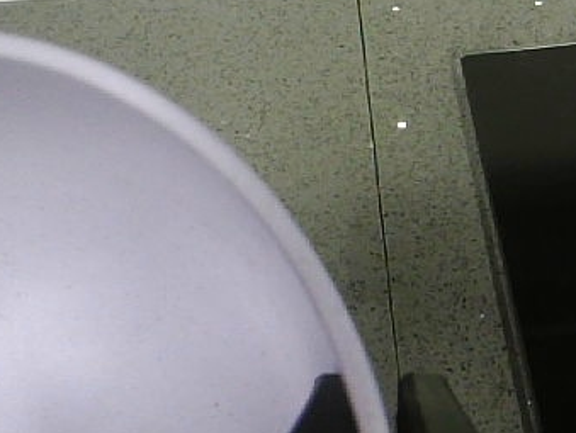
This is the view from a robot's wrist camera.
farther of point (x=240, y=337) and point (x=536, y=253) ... point (x=536, y=253)
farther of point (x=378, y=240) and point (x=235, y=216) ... point (x=378, y=240)
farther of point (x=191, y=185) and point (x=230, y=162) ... point (x=191, y=185)
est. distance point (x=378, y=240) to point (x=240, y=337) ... 30 cm
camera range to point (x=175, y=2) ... 61 cm
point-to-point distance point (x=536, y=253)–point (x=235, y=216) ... 31 cm
